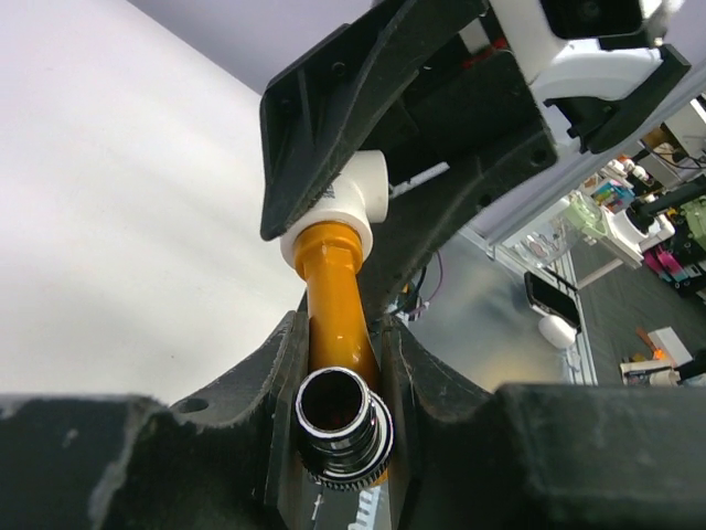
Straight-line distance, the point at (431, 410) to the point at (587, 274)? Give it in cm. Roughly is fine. approximately 202 centimetres
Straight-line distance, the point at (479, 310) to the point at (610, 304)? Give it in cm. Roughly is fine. approximately 293 centimetres
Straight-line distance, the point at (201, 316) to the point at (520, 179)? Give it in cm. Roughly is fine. approximately 38 centimetres
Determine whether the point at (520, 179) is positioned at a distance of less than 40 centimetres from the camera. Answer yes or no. yes
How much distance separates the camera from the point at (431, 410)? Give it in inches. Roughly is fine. approximately 3 inches
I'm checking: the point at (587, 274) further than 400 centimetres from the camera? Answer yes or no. no
